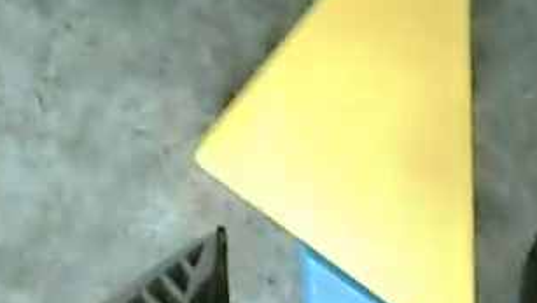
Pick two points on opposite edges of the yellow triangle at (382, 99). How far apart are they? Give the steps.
True span ≈ 4.4 cm
Endpoints: (234, 102), (470, 98)
Span in the image = sqrt((470 - 234)^2 + (102 - 98)^2) = 236 px
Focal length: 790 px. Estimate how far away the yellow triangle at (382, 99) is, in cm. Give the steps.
Depth = focal length * true span / span in the image = 790 * 4.4 / 236 = 14.7 cm
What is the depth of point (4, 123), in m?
0.168
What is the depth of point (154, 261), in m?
0.176
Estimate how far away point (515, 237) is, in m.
0.169
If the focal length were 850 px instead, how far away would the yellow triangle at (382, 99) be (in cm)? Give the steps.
Depth = focal length * true span / span in the image = 850 * 4.4 / 236 = 15.8 cm
